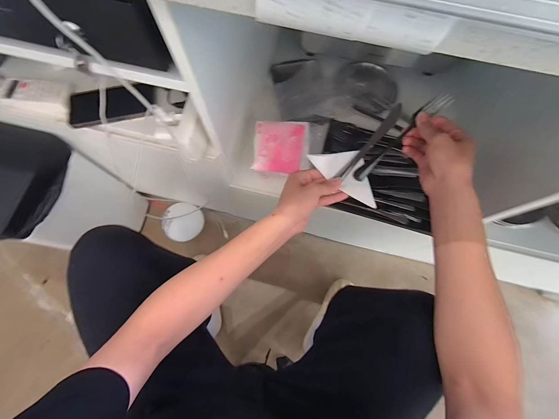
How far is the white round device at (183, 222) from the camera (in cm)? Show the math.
Edge pixels: (161, 222), (205, 222)
Real span ~ 15.1 cm
Apparent span = 205 - 161 = 44 px
Focal length ~ 250 px
Depth = focal length * real span / apparent span = 250 * 15.1 / 44 = 85.8 cm
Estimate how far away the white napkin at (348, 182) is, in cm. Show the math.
Edge pixels: (308, 154), (376, 208)
Real span ~ 15.1 cm
Apparent span = sqrt((376 - 308)**2 + (208 - 154)**2) = 87 px
Depth = focal length * real span / apparent span = 250 * 15.1 / 87 = 43.4 cm
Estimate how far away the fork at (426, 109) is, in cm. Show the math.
Edge pixels: (354, 176), (448, 94)
Real span ~ 20.0 cm
Apparent span = sqrt((448 - 354)**2 + (176 - 94)**2) = 125 px
Depth = focal length * real span / apparent span = 250 * 20.0 / 125 = 40.0 cm
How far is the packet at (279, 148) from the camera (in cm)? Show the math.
Edge pixels: (253, 148), (308, 148)
Real span ~ 11.7 cm
Apparent span = 308 - 253 = 55 px
Depth = focal length * real span / apparent span = 250 * 11.7 / 55 = 53.2 cm
